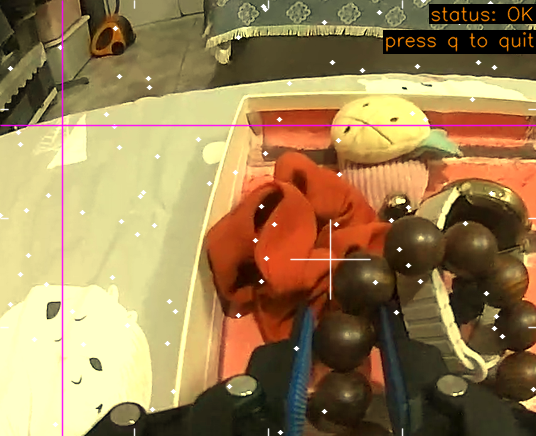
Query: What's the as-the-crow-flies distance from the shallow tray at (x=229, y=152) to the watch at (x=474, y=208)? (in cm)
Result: 12.6 centimetres
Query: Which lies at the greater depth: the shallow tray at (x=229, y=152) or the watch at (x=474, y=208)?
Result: The shallow tray
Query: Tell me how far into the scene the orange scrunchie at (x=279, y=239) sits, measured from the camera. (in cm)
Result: 12.9 centimetres
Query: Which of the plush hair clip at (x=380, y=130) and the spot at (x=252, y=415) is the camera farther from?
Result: The plush hair clip at (x=380, y=130)
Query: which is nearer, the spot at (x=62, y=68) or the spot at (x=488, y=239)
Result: The spot at (x=488, y=239)
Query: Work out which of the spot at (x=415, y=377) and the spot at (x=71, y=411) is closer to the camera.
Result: The spot at (x=415, y=377)
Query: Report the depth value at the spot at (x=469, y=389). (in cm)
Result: 6.8 centimetres
